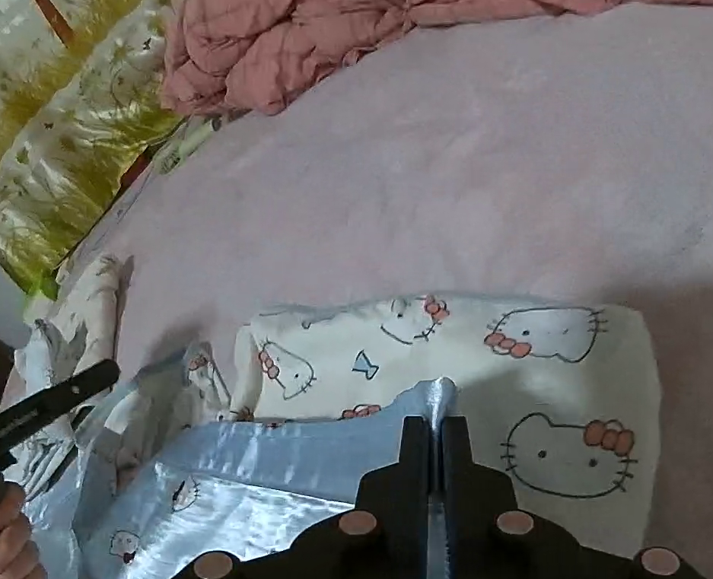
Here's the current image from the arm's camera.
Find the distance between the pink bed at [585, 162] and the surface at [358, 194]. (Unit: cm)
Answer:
18
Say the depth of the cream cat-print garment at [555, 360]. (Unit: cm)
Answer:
16
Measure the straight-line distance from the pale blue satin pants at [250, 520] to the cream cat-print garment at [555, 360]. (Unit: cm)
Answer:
16
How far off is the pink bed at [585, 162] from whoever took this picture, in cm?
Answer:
23
